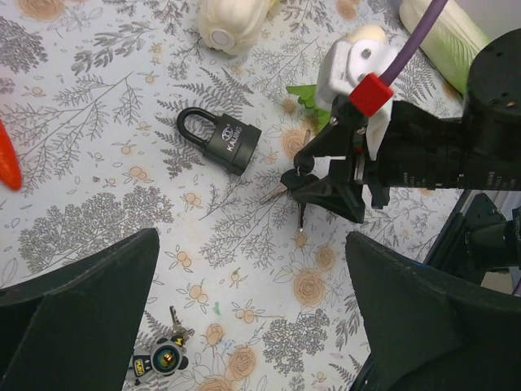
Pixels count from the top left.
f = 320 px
Query: Where's the round tag at <164, 358> relative to the claw, left or right? Answer in a sentence.
Result: In this image, the round tag at <164, 358> sits on the gripper's left.
Query: Still short of the black KAIJING padlock at <221, 141> after the jaws advance 8cm straight ahead? Reply YES or NO.
Result: YES.
Query: How far must the arm move sideways so the gripper is aligned with the black KAIJING padlock at <221, 141>? Answer in a sentence.
Result: The left/right gap between the gripper fingers and the black KAIJING padlock at <221, 141> measures 3.4cm to the left.
